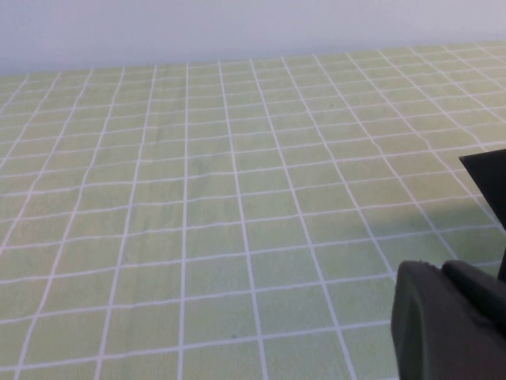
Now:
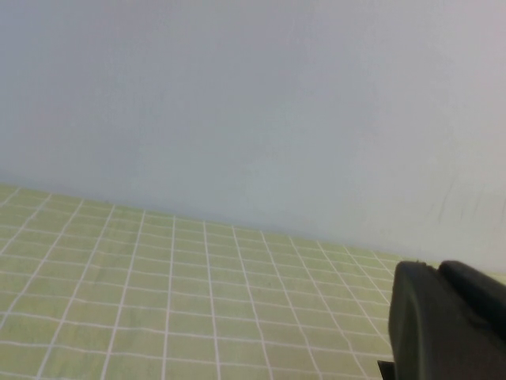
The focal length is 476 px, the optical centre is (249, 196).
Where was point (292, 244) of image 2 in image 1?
[350, 59]
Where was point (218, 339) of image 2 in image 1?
[288, 167]
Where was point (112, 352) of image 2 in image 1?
[188, 199]
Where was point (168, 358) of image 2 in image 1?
[242, 194]
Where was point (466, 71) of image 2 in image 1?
out of view
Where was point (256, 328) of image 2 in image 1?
[325, 149]
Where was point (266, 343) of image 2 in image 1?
[337, 161]
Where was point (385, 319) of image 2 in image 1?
[465, 111]
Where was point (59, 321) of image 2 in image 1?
[132, 183]
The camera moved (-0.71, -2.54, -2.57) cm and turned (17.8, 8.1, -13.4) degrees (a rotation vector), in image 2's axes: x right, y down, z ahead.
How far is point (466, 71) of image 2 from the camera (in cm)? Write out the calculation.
In image 1: out of view, so can't triangulate
Estimated depth ≈ 73.9 cm
